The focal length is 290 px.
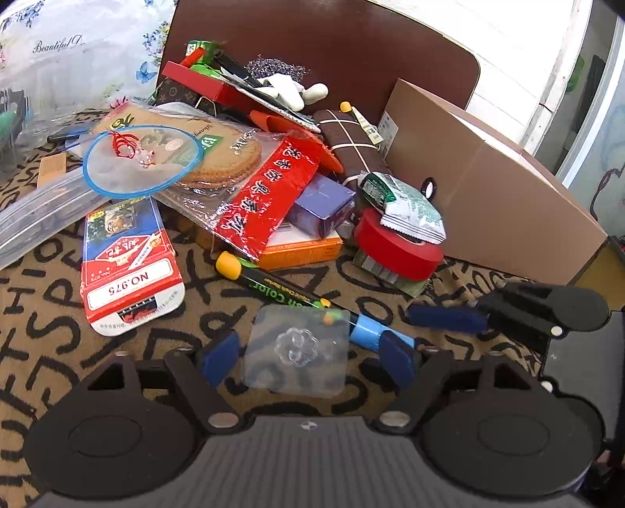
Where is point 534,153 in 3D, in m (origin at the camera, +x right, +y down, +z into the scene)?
(0.515, -0.253, 0.476)

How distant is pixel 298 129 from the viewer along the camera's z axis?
0.21m

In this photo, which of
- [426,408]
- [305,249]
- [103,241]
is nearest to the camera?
[426,408]

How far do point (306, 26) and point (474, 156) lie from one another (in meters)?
0.32

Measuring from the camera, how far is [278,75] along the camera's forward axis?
0.904 ft

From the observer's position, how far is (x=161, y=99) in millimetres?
295

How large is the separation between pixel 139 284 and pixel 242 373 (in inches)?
2.83

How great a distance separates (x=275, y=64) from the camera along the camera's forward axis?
0.30 meters

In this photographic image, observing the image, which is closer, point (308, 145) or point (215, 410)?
point (215, 410)

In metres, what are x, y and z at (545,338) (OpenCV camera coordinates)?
(0.130, 0.040, 0.115)

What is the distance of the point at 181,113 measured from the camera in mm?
250

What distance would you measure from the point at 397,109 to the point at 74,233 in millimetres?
406

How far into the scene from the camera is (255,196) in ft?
0.62

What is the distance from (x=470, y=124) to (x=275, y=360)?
49.6 cm

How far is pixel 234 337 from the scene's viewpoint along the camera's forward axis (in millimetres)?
131

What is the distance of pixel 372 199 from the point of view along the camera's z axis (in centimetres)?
22.5

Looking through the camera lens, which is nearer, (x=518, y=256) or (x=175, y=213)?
(x=175, y=213)

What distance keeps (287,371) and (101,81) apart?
1.751 feet

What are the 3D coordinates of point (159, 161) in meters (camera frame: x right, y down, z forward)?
(-0.113, -0.078, 0.191)

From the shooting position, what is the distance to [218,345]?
116mm

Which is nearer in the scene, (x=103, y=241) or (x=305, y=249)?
(x=103, y=241)

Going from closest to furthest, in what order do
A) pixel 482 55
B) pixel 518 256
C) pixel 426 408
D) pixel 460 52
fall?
pixel 426 408 → pixel 518 256 → pixel 460 52 → pixel 482 55
